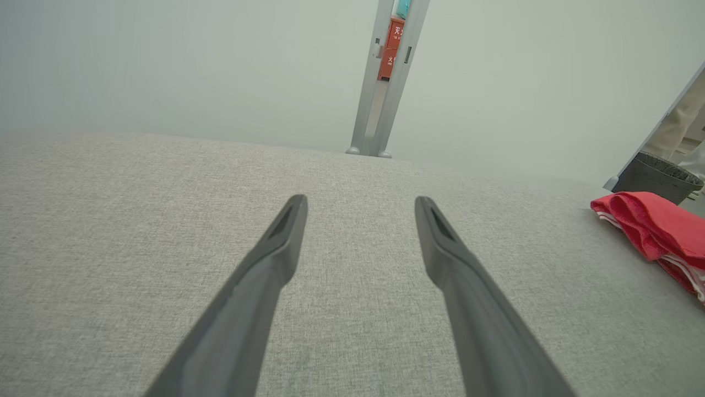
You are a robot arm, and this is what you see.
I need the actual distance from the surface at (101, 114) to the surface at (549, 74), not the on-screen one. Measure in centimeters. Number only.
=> 107.6
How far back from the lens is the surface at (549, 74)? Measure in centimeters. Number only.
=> 67.6
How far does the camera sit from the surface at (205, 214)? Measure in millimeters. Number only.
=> 233
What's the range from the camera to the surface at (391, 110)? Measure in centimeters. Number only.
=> 66.2
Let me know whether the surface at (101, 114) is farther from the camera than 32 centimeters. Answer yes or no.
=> Yes.
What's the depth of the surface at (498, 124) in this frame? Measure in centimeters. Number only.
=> 73.7
